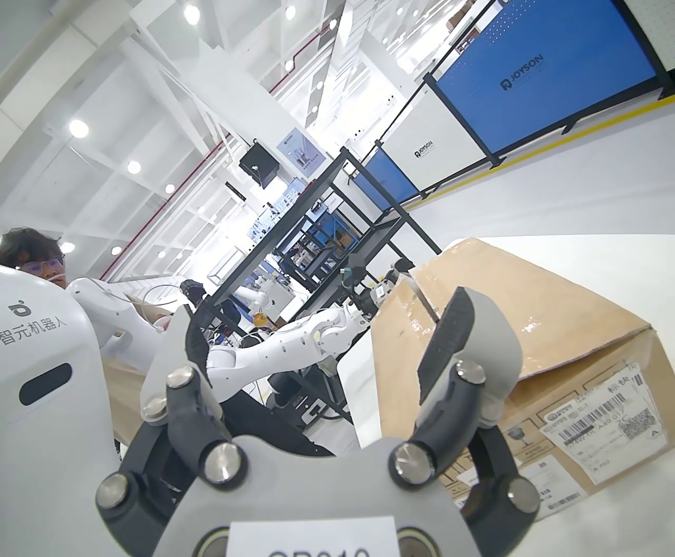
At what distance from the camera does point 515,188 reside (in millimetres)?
1986

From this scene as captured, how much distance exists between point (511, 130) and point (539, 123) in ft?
0.84

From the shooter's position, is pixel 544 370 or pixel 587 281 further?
pixel 587 281

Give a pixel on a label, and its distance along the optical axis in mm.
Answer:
[600, 421], 199 mm

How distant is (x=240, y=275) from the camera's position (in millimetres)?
936

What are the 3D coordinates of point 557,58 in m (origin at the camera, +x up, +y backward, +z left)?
(1.541, -1.551, -1.568)

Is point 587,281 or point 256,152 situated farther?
point 256,152

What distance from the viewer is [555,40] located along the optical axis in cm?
147.5

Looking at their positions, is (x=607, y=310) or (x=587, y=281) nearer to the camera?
(x=607, y=310)

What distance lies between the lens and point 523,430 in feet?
0.69

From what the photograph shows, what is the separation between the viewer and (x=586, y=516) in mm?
218

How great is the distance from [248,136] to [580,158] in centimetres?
392.3

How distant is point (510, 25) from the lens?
5.189ft

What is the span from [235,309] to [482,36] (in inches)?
108.23

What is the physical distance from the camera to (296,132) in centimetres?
374.3

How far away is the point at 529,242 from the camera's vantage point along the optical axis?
22.11 inches

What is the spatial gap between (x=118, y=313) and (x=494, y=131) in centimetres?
314.6

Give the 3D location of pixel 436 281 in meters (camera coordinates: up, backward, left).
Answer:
(-0.003, -0.428, -0.178)
